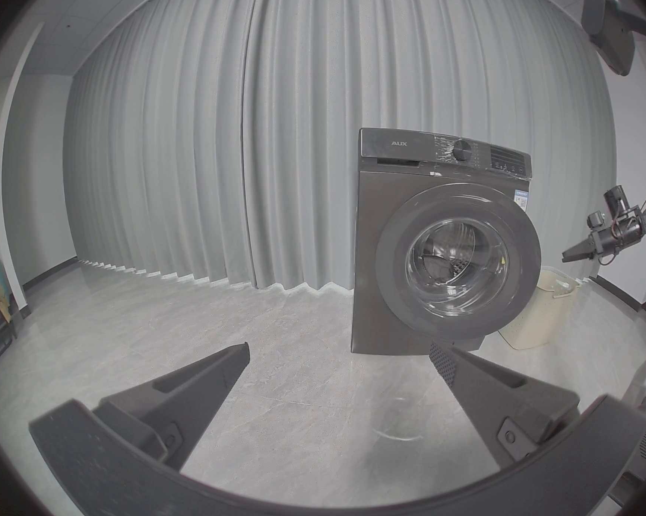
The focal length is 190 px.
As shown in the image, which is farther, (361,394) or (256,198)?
(256,198)

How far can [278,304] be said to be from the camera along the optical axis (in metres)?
1.149

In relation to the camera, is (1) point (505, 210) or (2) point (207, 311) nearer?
(1) point (505, 210)

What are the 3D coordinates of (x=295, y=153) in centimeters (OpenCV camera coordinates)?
(-16.3, -58.8, 100.6)

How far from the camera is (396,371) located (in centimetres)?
68.5

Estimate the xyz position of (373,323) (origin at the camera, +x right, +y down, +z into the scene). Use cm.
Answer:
(18.4, 24.7, 69.3)

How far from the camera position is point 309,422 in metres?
0.521

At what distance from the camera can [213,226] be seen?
1218mm

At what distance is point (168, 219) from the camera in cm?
122.8

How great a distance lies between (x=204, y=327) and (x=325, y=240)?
849 millimetres

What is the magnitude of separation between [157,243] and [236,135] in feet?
3.666

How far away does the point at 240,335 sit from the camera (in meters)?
0.898

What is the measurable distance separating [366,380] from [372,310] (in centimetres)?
28.1

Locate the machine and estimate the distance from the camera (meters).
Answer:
[372, 261], 0.600 meters

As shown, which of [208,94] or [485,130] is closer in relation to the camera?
[485,130]

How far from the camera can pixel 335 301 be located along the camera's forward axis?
3.820ft

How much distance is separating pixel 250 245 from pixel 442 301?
3.554 ft

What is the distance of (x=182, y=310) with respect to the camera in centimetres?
105.5
